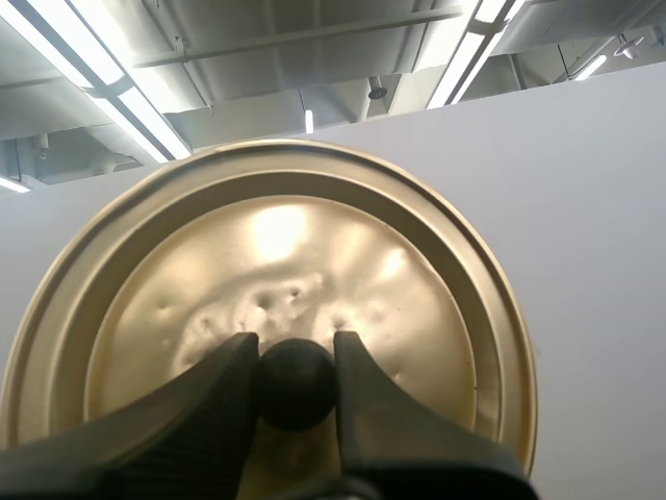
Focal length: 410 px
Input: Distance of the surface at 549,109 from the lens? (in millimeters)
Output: Roughly 410 mm.
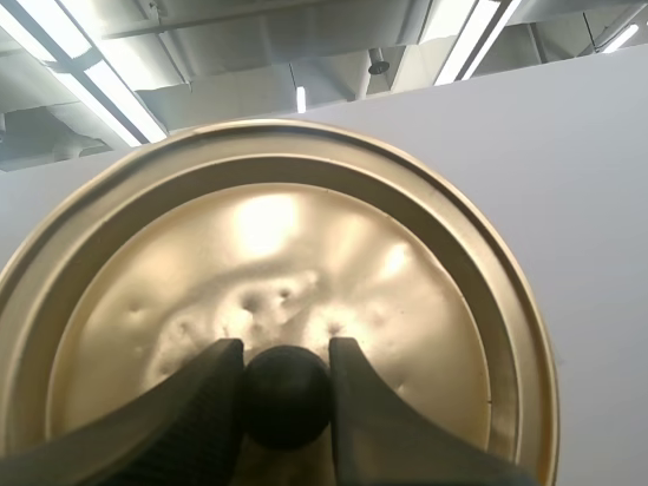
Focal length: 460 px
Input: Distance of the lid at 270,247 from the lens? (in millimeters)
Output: Roughly 148 mm.
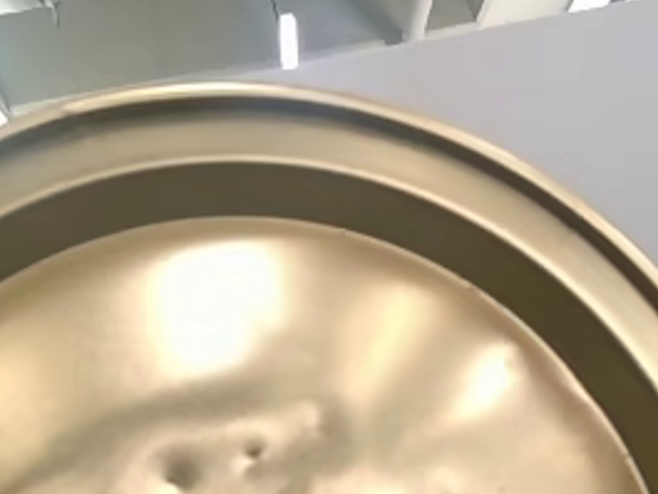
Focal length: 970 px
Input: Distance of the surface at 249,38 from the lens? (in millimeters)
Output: Roughly 2924 mm.
